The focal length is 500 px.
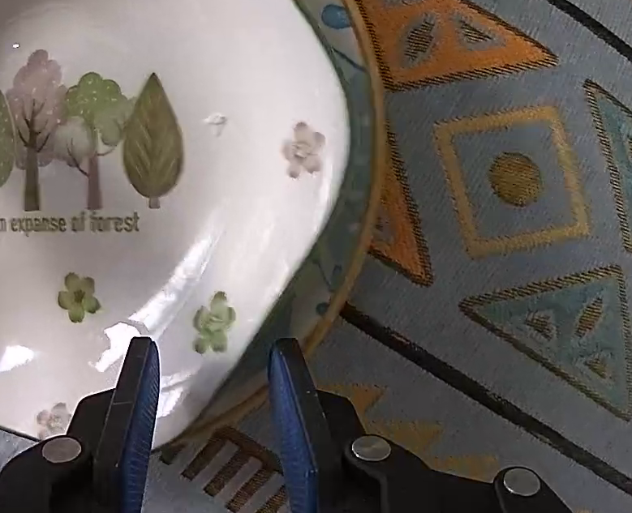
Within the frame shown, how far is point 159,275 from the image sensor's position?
0.146 m

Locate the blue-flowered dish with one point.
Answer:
(352, 107)

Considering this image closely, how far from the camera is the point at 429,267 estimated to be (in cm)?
15.2

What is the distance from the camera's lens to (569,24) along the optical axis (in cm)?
13.5

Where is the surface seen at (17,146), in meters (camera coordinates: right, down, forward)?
(-0.105, -0.039, 0.152)

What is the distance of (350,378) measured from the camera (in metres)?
0.160

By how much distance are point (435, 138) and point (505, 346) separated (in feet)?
0.222

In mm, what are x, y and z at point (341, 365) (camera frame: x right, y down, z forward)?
(9, 35, 161)

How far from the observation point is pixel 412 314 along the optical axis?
15.5 centimetres

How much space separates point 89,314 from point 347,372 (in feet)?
0.281

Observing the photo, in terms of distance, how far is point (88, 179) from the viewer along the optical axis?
0.149m

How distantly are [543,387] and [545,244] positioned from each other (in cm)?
4.6

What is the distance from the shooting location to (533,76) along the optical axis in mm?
139

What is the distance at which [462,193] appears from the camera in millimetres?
147

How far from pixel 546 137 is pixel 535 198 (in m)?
0.019
